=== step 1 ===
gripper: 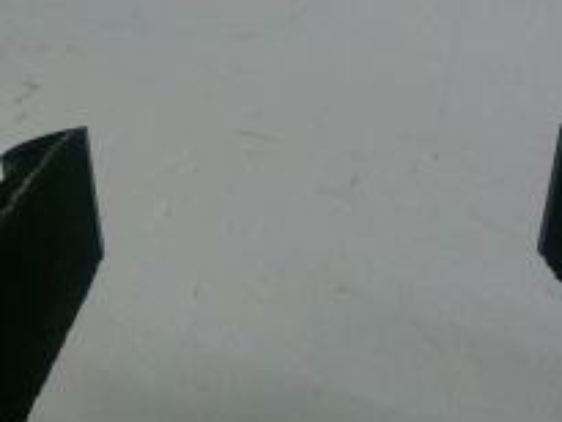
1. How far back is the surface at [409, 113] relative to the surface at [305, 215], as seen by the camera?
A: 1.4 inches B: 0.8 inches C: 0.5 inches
A
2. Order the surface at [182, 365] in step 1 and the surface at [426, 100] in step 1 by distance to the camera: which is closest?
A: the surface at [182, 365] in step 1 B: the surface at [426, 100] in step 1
A
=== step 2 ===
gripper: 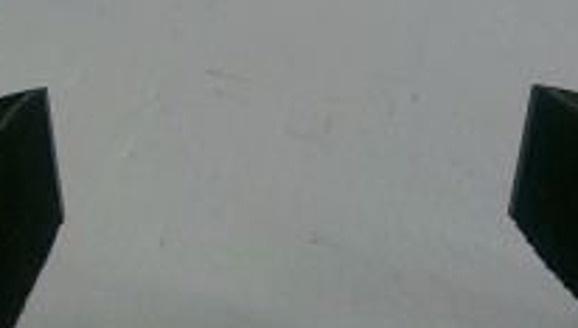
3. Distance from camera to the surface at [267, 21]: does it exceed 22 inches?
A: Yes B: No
B
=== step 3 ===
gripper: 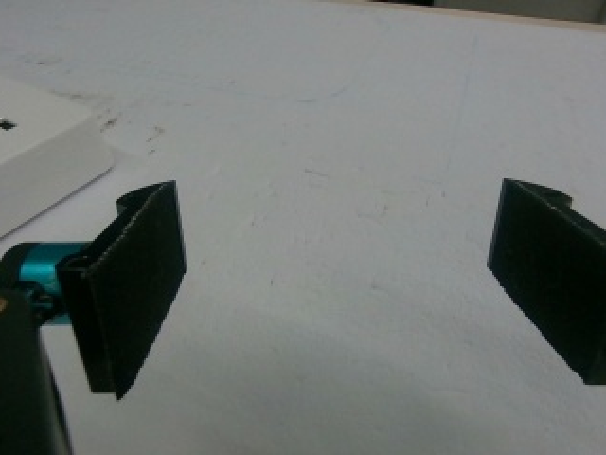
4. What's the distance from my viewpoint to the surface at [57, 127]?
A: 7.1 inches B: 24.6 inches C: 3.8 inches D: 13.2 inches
A
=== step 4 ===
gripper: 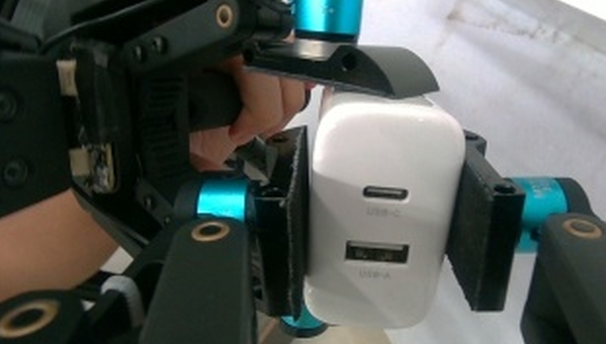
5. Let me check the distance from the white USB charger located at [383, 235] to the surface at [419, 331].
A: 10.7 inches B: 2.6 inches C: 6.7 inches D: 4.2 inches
D
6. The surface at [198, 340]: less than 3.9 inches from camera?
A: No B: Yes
B
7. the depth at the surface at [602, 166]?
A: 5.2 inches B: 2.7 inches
A
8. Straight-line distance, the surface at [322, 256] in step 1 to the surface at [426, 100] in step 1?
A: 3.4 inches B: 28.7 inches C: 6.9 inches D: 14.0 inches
A
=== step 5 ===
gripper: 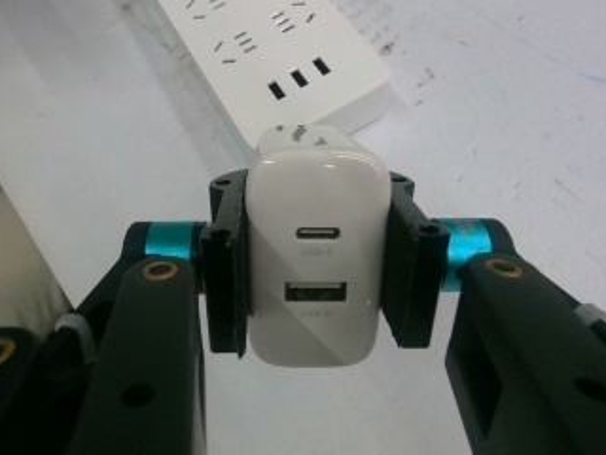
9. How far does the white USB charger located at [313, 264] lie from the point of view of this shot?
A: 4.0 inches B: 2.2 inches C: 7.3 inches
A
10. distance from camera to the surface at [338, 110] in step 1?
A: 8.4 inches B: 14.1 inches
A
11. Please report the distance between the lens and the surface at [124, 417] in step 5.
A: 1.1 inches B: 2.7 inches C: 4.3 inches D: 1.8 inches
D
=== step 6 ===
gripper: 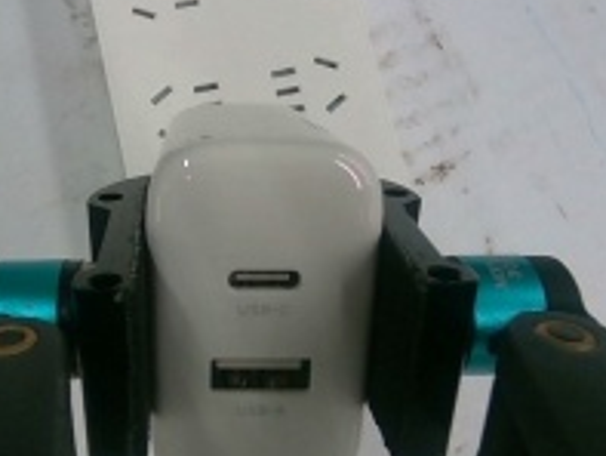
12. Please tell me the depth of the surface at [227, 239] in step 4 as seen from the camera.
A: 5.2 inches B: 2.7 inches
B
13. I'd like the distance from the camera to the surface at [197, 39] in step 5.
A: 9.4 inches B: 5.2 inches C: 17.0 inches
A
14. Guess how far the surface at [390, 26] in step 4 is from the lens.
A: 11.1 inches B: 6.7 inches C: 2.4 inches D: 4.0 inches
A
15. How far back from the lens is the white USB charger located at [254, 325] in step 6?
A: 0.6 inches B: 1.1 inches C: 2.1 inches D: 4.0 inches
D
